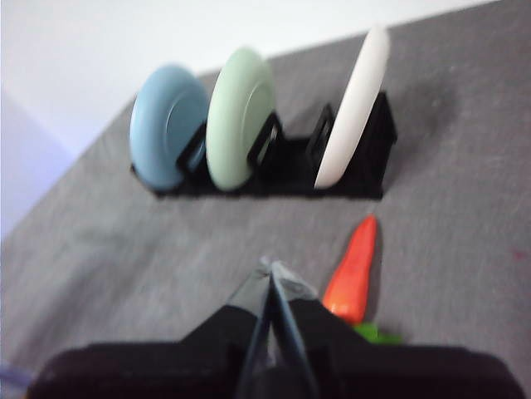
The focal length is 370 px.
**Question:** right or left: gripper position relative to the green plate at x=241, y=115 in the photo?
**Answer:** right

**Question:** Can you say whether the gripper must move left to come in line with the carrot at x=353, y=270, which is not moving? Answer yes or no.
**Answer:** no

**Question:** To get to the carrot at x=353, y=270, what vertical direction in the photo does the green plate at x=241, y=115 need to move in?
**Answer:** down

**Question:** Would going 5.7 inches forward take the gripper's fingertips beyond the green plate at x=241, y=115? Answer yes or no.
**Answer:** no

